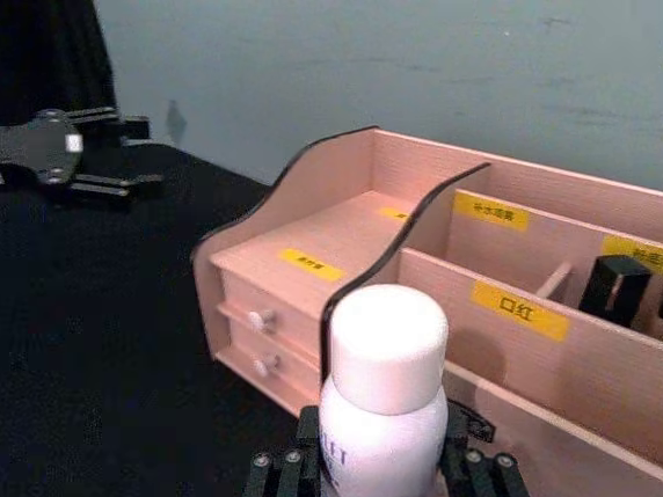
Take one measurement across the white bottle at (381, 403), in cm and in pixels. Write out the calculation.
Actual size ≈ 3.9 cm
Edges: (320, 403), (446, 403)
Apparent size = 446 − 320 = 126 px
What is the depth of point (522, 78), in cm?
37.0
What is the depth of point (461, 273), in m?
0.247
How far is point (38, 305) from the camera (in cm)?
39.4
